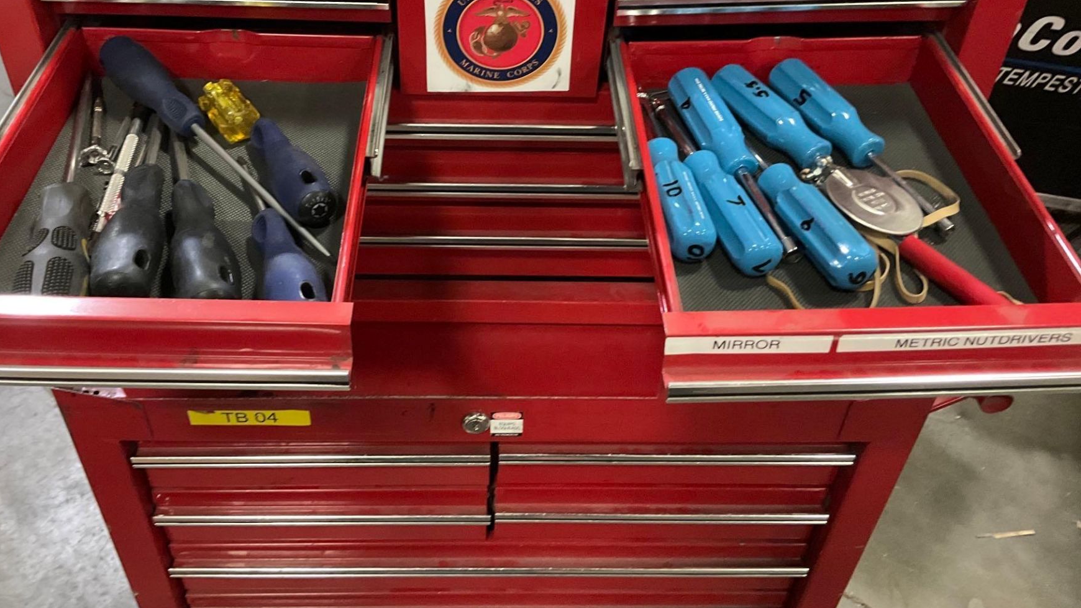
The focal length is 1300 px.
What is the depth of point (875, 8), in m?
0.85
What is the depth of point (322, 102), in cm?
87.5
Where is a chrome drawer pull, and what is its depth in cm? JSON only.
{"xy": [484, 571], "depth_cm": 100.7}
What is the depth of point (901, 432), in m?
0.89
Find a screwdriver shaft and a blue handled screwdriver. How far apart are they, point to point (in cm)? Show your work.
Screwdriver shaft: at (258, 188), depth ≈ 78.9 cm
Blue handled screwdriver: at (178, 110), depth ≈ 82.5 cm
Offset across the image ≈ 7.6 cm
Depth offset = 82.5 − 78.9 = 3.6 cm
Total distance = √(offset across the image² + depth offset²) = √(7.6² + 3.6²) = 8.4 cm
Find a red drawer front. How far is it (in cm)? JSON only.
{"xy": [484, 557], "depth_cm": 100.8}
